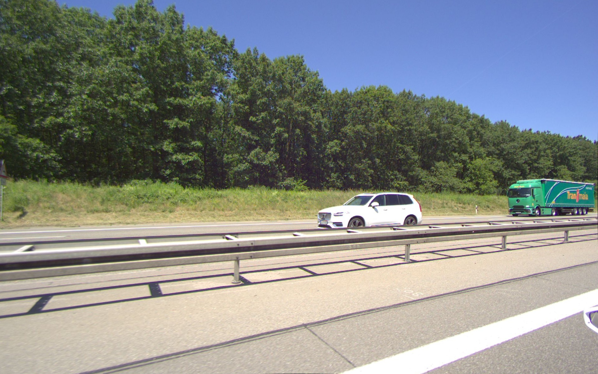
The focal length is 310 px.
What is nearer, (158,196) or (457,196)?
(158,196)

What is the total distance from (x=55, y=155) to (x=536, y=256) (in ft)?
121

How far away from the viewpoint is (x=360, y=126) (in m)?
46.5

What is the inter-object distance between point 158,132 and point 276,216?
21563 mm

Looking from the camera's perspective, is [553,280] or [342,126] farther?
[342,126]

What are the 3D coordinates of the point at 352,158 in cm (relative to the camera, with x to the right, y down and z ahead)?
(849, -494, 5135)

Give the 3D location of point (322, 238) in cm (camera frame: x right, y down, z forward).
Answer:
(37, 84, 545)

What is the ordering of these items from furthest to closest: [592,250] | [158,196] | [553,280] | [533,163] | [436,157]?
[533,163], [436,157], [158,196], [592,250], [553,280]

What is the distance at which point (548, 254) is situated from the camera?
780 cm

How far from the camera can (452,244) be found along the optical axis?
355 inches

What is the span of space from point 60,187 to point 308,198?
20.1 metres

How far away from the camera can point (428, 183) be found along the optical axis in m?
55.0

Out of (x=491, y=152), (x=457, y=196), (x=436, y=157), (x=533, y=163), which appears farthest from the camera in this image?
(x=533, y=163)

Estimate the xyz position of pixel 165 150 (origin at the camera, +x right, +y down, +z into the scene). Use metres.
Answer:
(-15.47, -4.30, 35.05)

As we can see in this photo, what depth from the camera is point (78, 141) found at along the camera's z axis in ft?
104

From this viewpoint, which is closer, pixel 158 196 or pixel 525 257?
pixel 525 257

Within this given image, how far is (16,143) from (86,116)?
285 inches

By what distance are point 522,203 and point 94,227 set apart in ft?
133

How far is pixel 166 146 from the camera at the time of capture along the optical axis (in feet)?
105

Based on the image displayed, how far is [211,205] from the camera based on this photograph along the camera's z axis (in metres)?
25.1

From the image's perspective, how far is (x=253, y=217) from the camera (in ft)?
80.2

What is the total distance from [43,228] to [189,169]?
2056 centimetres

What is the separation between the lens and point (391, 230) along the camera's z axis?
6.21 m
